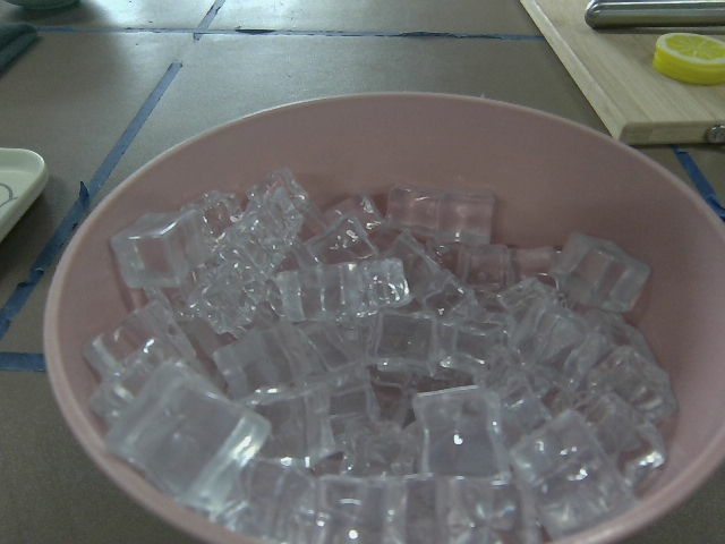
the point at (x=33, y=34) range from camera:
20 inches
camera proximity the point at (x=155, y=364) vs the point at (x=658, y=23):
the point at (x=155, y=364)
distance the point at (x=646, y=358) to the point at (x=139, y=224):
7 inches
